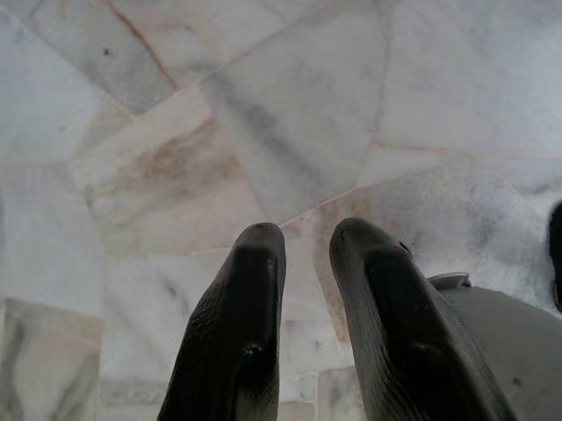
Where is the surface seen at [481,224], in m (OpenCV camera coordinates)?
(0.343, 0.026, 0.616)

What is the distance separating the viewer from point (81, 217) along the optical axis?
785 mm

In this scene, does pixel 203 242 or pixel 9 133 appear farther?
pixel 9 133

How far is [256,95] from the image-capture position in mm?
662

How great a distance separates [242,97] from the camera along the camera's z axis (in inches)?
26.25

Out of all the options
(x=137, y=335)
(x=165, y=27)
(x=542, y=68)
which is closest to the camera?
(x=542, y=68)

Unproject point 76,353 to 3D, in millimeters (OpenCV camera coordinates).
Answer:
(-487, 340, 835)

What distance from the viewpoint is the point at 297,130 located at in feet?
2.146

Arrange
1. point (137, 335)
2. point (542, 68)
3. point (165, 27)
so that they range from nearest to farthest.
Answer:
point (542, 68) < point (165, 27) < point (137, 335)

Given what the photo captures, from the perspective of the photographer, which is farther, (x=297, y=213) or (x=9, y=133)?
(x=9, y=133)

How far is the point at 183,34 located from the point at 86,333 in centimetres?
69.4

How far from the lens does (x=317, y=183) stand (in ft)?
2.149

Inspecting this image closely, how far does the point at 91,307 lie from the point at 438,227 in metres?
0.761

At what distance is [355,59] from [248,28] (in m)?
0.204

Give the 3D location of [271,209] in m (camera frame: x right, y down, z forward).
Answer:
(-0.023, 0.000, 0.673)

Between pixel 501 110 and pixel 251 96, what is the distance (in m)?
0.435

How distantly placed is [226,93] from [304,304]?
1.395ft

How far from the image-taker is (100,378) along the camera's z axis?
0.828 metres

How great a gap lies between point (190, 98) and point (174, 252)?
0.305 m

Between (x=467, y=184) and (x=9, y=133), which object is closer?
(x=467, y=184)

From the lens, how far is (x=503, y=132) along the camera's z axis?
0.600 metres

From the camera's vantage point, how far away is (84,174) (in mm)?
766

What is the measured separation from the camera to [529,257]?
0.608 meters
